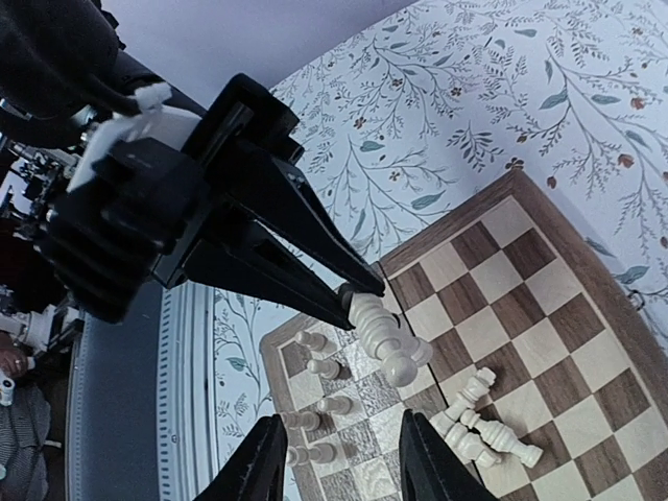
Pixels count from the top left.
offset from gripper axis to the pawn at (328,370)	0.6 cm to the left; 11.3 cm down
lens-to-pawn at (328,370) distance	26.7 cm
